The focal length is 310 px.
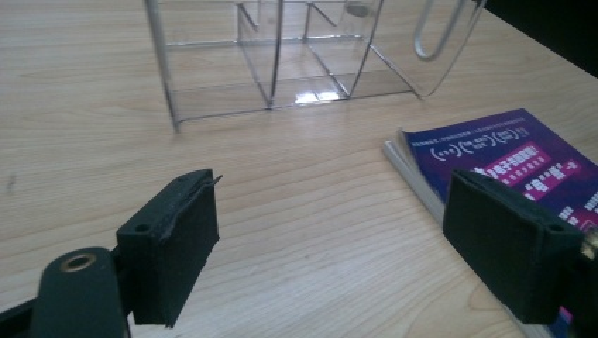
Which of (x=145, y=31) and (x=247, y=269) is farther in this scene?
(x=145, y=31)

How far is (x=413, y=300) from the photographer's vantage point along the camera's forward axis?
183 mm

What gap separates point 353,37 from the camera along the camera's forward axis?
0.387m

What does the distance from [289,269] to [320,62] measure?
0.235 metres

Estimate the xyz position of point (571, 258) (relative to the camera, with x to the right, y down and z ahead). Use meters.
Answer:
(0.057, 0.019, 0.064)

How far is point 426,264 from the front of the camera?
199mm

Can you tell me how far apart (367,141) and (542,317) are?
0.673 feet

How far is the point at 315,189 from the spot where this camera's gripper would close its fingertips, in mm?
111

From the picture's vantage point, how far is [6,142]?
21.1 cm

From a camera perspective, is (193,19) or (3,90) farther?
(193,19)

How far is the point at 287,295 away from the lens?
17.4 centimetres

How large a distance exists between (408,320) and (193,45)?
315 mm

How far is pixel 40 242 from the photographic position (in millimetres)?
173

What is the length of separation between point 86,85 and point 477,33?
1.658 feet

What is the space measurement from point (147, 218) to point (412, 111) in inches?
11.18

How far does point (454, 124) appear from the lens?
28.2 centimetres

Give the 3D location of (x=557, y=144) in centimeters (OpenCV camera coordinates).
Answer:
(24.6, -2.4, 28.8)

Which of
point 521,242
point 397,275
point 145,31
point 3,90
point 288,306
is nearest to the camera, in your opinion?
point 521,242

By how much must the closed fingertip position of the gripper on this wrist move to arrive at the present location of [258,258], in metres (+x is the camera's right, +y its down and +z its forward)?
(-0.034, 0.047, 0.073)

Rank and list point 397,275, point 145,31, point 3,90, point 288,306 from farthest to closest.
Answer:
1. point 145,31
2. point 3,90
3. point 397,275
4. point 288,306

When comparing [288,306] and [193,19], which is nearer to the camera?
[288,306]

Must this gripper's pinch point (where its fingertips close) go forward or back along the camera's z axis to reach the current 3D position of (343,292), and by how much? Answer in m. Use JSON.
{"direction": "forward", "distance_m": 0.066}

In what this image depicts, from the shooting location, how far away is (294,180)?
8.93 inches

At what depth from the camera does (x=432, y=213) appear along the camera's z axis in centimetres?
22.3

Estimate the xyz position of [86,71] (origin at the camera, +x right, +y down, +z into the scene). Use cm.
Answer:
(-19.0, -8.8, 27.1)

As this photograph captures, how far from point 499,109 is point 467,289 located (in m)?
0.225

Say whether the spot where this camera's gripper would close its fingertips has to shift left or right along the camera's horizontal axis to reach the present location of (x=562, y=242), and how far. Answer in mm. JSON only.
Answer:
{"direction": "right", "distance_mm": 45}
